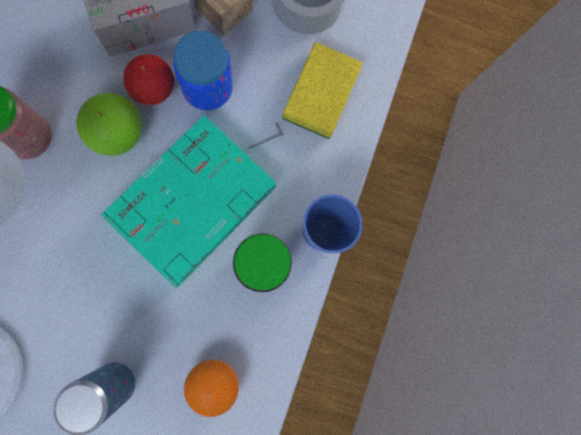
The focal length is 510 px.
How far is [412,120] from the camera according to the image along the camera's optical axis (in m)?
1.629

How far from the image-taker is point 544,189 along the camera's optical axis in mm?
892

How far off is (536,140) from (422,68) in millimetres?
742

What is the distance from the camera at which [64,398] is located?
1.666 ft

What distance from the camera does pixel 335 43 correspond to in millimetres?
722

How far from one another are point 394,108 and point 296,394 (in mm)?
925

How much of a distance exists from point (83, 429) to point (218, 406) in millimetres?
150

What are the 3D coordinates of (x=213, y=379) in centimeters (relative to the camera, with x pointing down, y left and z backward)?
(18.8, 8.9, -59.4)

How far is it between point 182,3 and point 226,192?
241mm

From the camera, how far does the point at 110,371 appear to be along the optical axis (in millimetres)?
584

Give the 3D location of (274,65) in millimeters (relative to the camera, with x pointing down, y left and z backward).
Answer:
(-211, 22, -711)

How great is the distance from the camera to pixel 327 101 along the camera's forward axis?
0.682 metres

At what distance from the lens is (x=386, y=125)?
1.620m

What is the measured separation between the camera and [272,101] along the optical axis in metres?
0.704

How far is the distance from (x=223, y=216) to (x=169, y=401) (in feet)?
0.794

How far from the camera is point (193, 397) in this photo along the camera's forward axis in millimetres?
591

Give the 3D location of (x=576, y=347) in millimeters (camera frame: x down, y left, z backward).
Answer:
(166, -366, -662)

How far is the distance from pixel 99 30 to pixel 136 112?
0.108 metres
